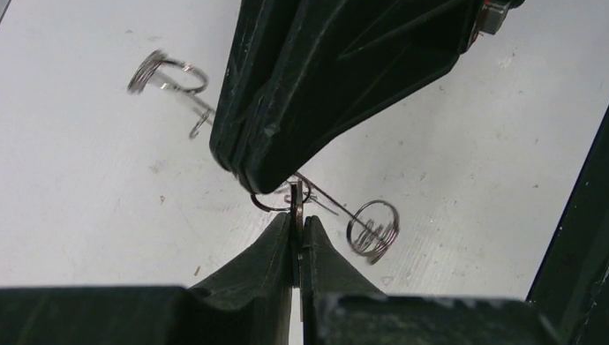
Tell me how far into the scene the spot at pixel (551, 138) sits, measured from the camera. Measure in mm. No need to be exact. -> 418 mm
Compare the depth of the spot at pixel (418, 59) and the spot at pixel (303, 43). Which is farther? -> The spot at pixel (418, 59)
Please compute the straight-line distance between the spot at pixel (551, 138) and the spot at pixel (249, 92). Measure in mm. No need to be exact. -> 434 mm
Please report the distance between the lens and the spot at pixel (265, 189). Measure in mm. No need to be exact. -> 99 mm
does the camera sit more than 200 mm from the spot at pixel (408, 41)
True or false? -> False
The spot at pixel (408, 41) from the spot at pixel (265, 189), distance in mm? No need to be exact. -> 63 mm
